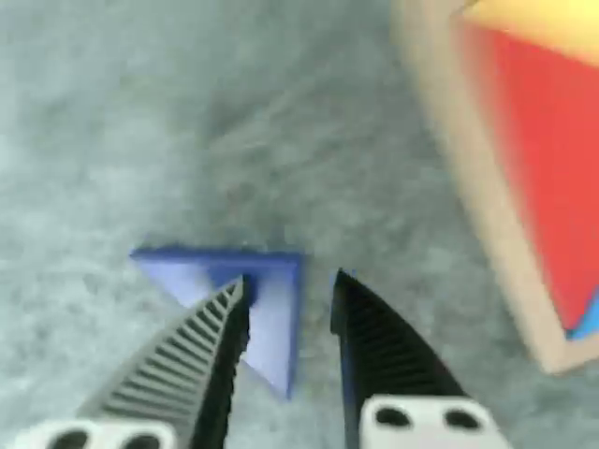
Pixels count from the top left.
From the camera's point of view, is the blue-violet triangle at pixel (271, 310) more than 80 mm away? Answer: Yes
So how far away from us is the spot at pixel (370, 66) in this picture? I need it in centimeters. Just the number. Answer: 10.6
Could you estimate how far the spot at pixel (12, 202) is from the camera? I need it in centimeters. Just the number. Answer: 11.4
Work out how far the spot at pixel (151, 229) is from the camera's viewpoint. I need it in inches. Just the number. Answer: 4.7
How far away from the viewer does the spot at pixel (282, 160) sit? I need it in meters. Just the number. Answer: 0.113
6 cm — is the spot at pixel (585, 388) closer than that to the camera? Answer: No
